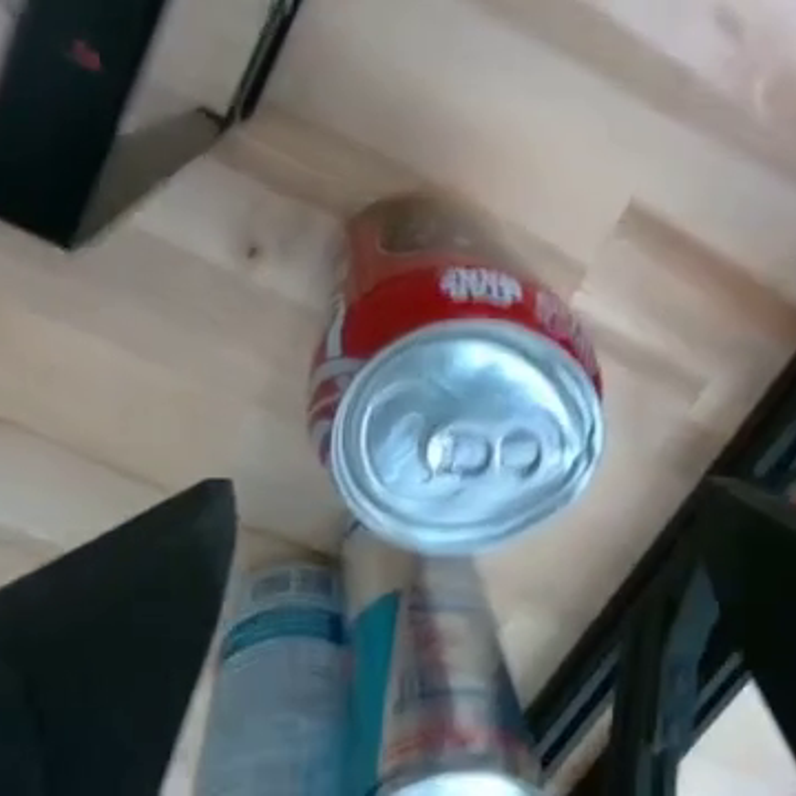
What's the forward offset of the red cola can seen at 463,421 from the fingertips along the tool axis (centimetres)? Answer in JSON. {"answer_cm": 3.6}
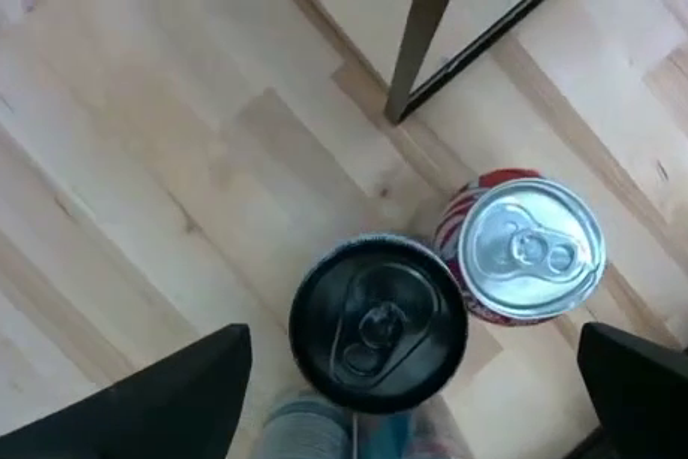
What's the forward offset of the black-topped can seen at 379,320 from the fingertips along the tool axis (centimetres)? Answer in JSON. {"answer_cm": 3.6}
